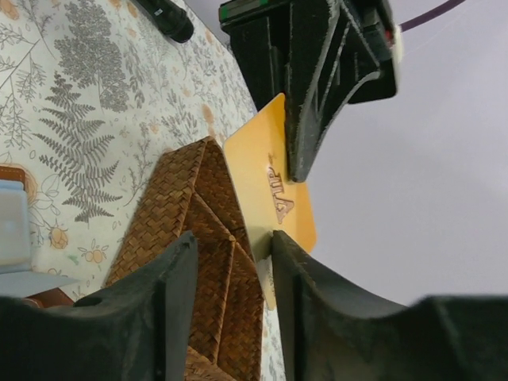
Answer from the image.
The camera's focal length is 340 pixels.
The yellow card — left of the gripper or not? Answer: No
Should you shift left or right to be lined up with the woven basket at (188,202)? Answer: left
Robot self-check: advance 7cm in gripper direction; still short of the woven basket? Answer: Yes
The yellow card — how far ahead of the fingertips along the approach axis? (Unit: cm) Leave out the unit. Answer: 1.1
